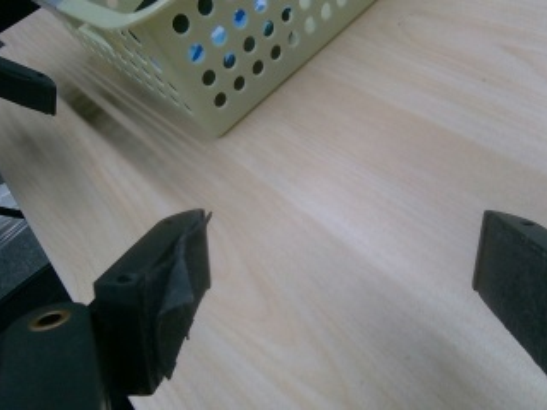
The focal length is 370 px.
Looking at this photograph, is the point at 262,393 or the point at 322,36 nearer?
the point at 262,393

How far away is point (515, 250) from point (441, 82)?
0.487 feet

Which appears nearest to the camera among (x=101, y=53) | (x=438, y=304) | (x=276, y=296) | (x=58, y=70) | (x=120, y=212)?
(x=438, y=304)

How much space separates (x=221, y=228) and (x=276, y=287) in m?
0.046

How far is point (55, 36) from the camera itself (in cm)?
37.7

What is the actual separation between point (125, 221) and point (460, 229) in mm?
175

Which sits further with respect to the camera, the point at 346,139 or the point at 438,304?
the point at 346,139

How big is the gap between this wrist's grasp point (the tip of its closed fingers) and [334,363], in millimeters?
62

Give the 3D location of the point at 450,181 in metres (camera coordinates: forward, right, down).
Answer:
(0.165, 0.082, -0.011)

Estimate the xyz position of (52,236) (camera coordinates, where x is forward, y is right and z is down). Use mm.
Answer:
(229, -129, 19)

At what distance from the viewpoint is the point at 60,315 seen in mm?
66

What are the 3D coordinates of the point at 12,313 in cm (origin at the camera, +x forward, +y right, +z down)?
(38.5, -25.3, 10.6)

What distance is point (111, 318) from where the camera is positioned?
6.6 cm

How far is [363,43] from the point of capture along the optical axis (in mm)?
235

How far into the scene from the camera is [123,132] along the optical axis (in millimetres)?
262

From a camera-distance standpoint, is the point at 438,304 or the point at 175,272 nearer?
the point at 175,272

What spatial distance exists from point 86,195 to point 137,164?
3.6cm

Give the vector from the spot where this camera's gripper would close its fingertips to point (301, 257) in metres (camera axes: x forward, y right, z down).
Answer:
(0.058, -0.006, 0.017)

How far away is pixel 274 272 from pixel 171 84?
0.114 meters

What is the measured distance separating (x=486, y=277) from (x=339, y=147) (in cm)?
11.8

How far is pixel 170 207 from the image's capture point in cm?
21.1

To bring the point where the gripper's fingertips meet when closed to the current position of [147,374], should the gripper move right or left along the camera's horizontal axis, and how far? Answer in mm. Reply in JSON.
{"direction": "left", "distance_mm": 41}

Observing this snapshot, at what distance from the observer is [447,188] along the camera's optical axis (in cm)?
16.4

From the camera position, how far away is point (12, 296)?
0.409 metres

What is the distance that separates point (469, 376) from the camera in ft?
0.406

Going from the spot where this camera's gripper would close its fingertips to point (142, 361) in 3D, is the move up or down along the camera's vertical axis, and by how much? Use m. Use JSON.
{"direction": "down", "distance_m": 0.021}

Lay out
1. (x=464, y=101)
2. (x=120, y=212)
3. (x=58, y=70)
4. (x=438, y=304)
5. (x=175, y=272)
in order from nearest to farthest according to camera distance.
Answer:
1. (x=175, y=272)
2. (x=438, y=304)
3. (x=464, y=101)
4. (x=120, y=212)
5. (x=58, y=70)
